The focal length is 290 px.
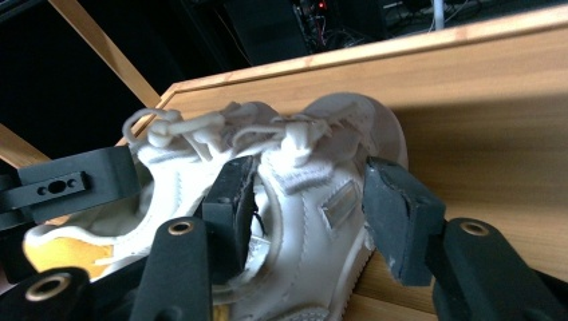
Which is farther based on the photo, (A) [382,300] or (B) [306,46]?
(B) [306,46]

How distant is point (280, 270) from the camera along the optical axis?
0.085 metres

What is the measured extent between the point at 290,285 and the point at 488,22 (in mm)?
227

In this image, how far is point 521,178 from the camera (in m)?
0.125

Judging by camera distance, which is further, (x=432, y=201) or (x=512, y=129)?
(x=512, y=129)

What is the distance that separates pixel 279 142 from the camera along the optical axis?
0.098 m

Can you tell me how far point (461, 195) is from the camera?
13.0 centimetres

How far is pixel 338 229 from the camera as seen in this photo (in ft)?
0.308

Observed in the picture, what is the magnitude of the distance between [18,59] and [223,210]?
3.516 ft

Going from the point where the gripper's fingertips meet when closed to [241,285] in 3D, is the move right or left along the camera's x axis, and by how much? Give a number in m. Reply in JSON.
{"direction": "left", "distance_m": 0.021}

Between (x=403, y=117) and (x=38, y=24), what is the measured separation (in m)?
1.060

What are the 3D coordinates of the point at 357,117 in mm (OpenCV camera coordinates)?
(33, -19, 131)

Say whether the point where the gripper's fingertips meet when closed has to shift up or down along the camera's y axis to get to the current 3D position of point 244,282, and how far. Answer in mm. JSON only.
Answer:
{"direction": "down", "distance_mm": 28}

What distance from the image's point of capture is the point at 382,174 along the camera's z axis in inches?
3.36

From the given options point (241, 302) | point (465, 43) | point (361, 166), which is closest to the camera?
point (241, 302)

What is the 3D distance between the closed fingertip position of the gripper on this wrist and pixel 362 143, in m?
0.029

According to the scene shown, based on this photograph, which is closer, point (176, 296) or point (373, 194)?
point (176, 296)

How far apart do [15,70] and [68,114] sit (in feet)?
0.561

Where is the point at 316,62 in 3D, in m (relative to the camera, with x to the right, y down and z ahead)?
(0.031, -0.090, 0.267)

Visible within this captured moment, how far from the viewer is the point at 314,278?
0.291 feet

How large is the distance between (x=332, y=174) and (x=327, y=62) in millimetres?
188

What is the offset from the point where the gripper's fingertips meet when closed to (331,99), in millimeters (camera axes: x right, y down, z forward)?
(15, -36, 30)

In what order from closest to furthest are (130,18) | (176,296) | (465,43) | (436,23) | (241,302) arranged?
(176,296) → (241,302) → (465,43) → (130,18) → (436,23)

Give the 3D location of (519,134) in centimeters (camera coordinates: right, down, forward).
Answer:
(11.4, -1.2, 13.9)

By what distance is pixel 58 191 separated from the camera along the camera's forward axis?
9.6cm

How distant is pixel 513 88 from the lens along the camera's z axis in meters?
0.160
